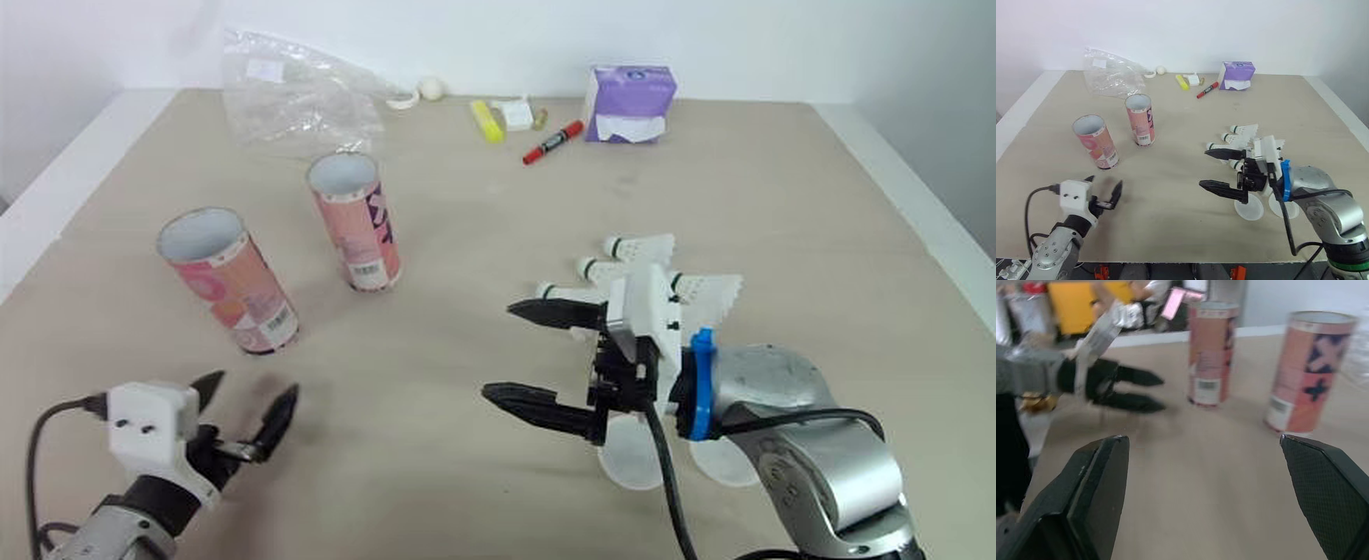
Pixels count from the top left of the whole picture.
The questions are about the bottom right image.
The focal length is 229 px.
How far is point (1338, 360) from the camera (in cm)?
24.2
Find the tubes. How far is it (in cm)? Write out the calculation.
Pixel: (1308, 369)
Opposite edges: (1277, 364), (1334, 378)
Size in the image = √((1334 − 1277)² + (378 − 364)²) = 59 px
Real size ≈ 6.5 cm
Distance = focal length × real size / size in the image = 229 × 6.5 / 59 = 25.2 cm
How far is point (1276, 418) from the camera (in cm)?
30.9
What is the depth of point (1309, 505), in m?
0.080
